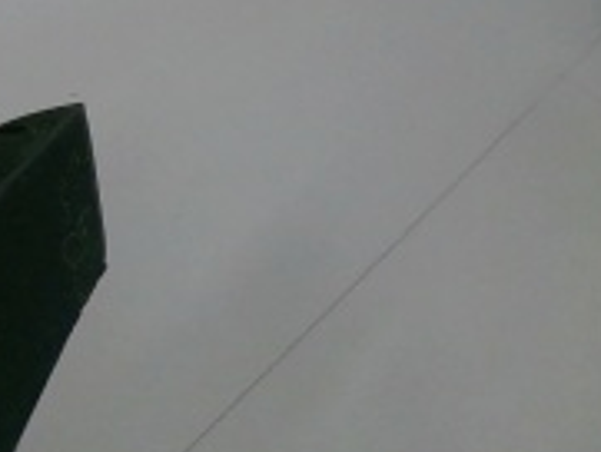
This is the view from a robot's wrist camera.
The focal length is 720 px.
Measured from the camera, the spot at (154, 410) is 0.207 m away.
Between the spot at (1, 230) and the spot at (426, 430), the one more in the foreground is the spot at (1, 230).
Seen from the camera, the spot at (586, 347) lies at a depth of 0.233 m.
Between the spot at (549, 104) and the spot at (177, 164), the one lying at greater depth is the spot at (549, 104).
